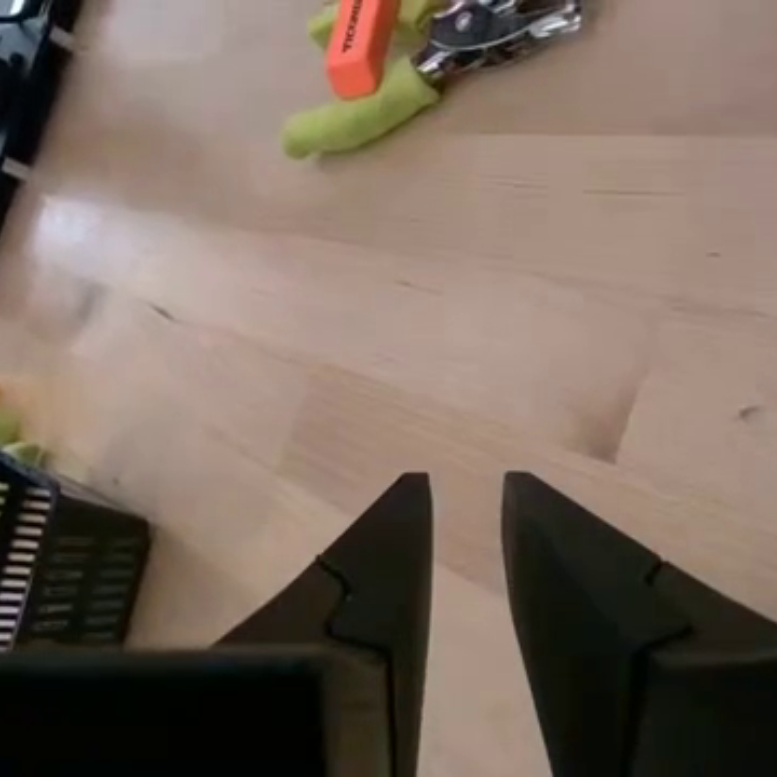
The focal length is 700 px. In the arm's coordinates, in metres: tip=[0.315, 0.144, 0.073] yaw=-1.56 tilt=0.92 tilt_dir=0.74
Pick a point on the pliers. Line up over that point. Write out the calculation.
Pliers: pixel (475, 35)
Going straight down, the gripper lands at: (678, 532)
Error right in the picture ≈ -0.051 m
Error up in the picture ≈ 0.172 m
Picture right, in the arm's axes = (cos(yaw), sin(yaw)) = (cos(-1.56), sin(-1.56)) = (0.011, -1.000)
Picture up, in the arm's axes = (-sin(yaw), cos(yaw)) = (1.000, 0.011)
Move = error right * picture right + error up * picture up = -0.051 * (0.011, -1.000) + 0.172 * (1.000, 0.011) = (0.171, 0.053) m
Target = tip + move = (0.315, 0.144) + (0.171, 0.053) = (0.486, 0.197) m
Length of the move = sqrt(0.171^2 + 0.053^2) = 0.179 m
Lined up to begin with (within 0.02 m)? 0.179 >= 0.02, so no
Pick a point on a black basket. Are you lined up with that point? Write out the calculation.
Black basket: pixel (33, 581)
Going straight down, the gripper lands at: (678, 532)
Error right in the picture ≈ -0.227 m
Error up in the picture ≈ -0.014 m
Picture right, in the arm's axes = (cos(yaw), sin(yaw)) = (cos(-1.56), sin(-1.56)) = (0.011, -1.000)
Picture up, in the arm's axes = (-sin(yaw), cos(yaw)) = (1.000, 0.011)
Move = error right * picture right + error up * picture up = -0.227 * (0.011, -1.000) + (-0.014) * (1.000, 0.011) = (-0.016, 0.227) m
Target = tip + move = (0.315, 0.144) + (-0.016, 0.227) = (0.299, 0.371) m
Length of the move = sqrt((-0.016)^2 + 0.227^2) = 0.228 m
Lined up (within 0.02 m)? 0.228 >= 0.02, so no
